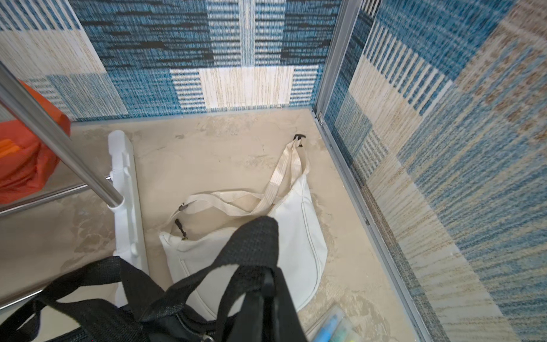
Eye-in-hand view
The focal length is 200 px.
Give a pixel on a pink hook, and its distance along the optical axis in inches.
Not visible
Where in the image do you see the white bag, and how far from the camera (in inches)?
(303, 233), 14.6 inches
